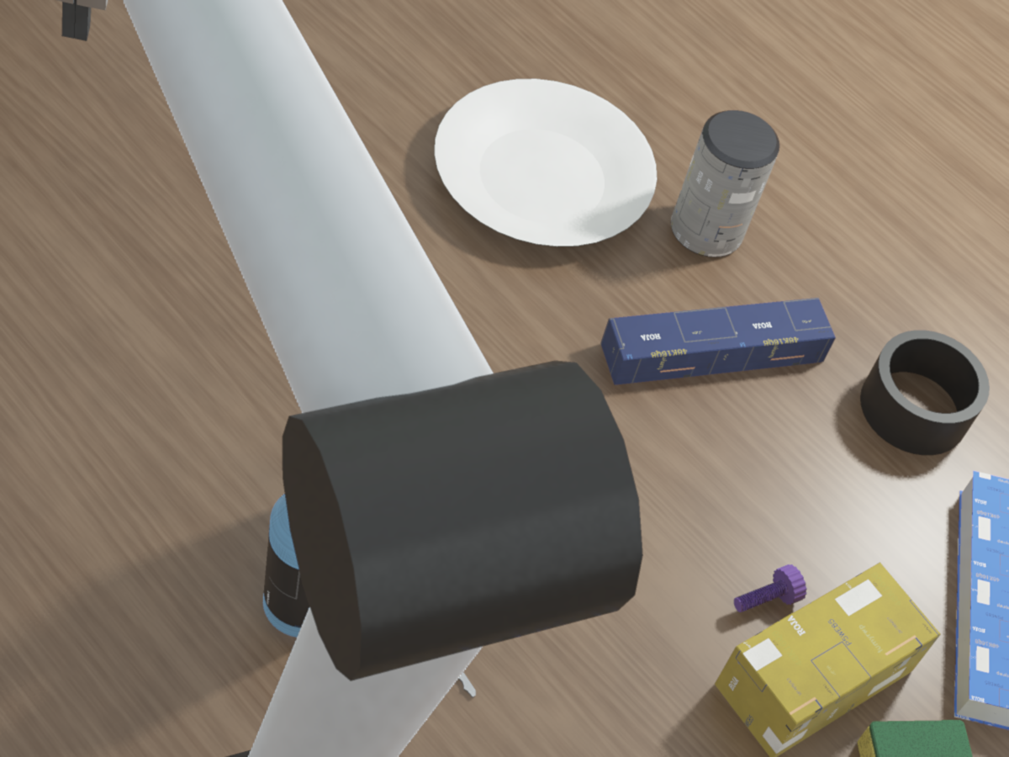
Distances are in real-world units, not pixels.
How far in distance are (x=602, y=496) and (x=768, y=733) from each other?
772 mm

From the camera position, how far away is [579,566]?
19.56 inches

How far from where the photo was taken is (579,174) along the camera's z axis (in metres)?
1.53

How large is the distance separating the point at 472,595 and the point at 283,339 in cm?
12.8

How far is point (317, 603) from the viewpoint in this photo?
20.77 inches

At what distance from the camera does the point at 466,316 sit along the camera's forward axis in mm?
1423

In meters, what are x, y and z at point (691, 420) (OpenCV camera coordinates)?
(0.152, 0.034, 1.397)

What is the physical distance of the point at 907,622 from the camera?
1.24m

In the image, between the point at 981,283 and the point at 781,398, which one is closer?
the point at 781,398

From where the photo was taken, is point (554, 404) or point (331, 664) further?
point (331, 664)

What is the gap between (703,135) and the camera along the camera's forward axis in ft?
4.67

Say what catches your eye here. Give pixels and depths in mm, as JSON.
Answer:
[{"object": "bolt", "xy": [781, 588], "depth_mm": 1293}]

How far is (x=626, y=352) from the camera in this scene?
54.39 inches

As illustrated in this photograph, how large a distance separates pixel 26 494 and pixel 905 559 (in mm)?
675

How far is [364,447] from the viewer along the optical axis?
48.4cm

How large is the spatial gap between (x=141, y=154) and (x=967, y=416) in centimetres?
72.4

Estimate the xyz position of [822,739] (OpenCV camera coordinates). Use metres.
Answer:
(0.231, 0.262, 1.245)

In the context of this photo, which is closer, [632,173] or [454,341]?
[454,341]
